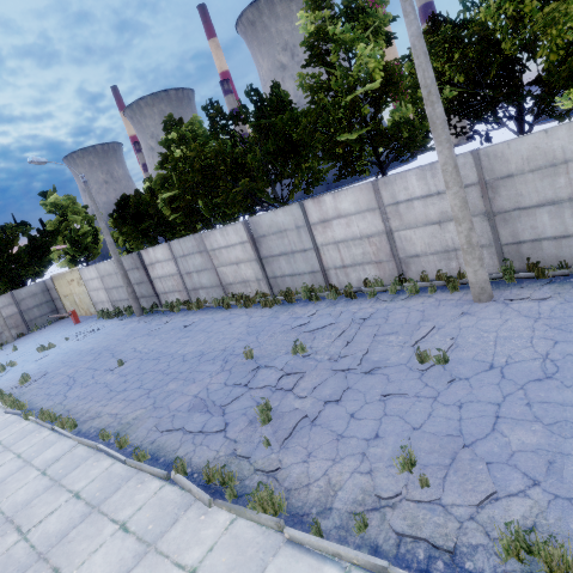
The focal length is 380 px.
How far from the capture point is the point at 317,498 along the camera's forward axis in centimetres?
605

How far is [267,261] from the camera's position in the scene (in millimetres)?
16688

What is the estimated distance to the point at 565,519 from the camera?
15.5 feet

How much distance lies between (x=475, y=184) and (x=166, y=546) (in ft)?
36.4

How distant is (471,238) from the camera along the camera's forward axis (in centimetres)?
985

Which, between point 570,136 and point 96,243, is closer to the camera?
point 570,136

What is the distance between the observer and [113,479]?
26.7ft

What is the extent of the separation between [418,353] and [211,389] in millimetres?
5515

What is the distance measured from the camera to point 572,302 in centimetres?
900

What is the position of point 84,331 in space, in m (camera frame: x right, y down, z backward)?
(-12.92, 2.83, -23.97)

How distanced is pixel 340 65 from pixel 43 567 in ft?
52.0

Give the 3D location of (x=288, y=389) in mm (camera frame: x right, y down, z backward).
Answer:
(28, 2384, -9242)

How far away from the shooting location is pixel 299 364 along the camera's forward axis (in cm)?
1027

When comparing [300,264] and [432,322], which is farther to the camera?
[300,264]

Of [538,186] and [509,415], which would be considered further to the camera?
[538,186]

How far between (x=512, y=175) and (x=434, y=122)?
9.28ft

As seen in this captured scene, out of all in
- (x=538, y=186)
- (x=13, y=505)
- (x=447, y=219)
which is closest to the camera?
(x=13, y=505)

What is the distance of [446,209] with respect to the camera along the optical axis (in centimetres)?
1171

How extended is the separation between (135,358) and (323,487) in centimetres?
1141

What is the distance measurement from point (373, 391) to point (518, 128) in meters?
12.8

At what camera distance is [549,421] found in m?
6.07

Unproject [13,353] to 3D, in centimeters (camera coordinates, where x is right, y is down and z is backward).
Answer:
(-1835, 443, -2510)

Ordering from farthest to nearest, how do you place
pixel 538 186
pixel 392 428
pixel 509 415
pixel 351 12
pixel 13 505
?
pixel 351 12 > pixel 538 186 > pixel 13 505 > pixel 392 428 > pixel 509 415
